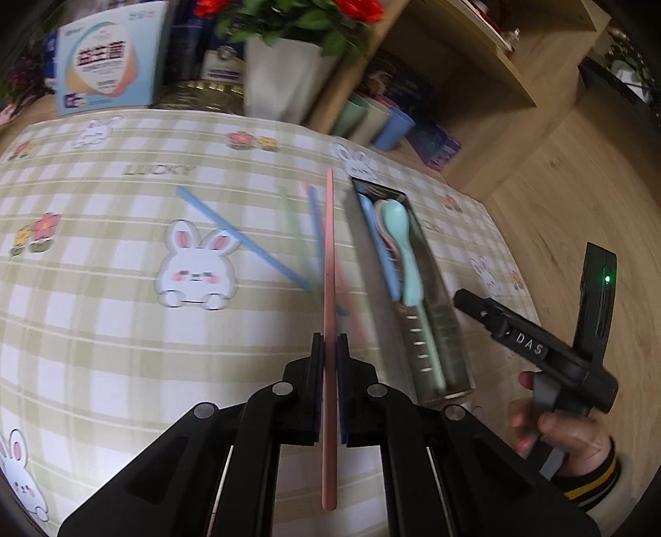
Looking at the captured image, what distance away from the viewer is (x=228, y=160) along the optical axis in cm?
28.9

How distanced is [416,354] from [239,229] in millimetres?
229

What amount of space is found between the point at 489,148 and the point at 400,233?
46.0 centimetres

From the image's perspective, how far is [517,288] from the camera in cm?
47.4

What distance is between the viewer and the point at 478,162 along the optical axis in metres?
0.534

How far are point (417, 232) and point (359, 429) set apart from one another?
286 millimetres

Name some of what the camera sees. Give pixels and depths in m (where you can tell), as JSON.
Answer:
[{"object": "steel utensil tray", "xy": [448, 326], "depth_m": 0.256}, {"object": "wooden floor", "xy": [558, 186]}, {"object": "blue box", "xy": [108, 62]}, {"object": "long pink chopstick", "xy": [329, 256]}, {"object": "white flower pot", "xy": [281, 83], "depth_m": 0.323}]

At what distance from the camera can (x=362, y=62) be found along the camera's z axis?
29.2cm

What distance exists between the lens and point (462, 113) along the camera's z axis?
1.828 feet

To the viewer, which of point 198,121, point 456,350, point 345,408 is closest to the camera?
point 345,408

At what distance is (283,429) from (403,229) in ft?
0.971

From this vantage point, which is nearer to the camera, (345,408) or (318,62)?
(345,408)

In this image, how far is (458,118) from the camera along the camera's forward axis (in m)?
0.573

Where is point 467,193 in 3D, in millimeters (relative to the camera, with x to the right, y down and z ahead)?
(385, -226, 608)

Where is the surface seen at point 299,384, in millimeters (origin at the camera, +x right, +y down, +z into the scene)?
(-10, 39, 84)

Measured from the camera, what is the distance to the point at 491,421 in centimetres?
24.8

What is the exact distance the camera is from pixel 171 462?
0.044 meters

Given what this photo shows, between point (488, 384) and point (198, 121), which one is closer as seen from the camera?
point (488, 384)
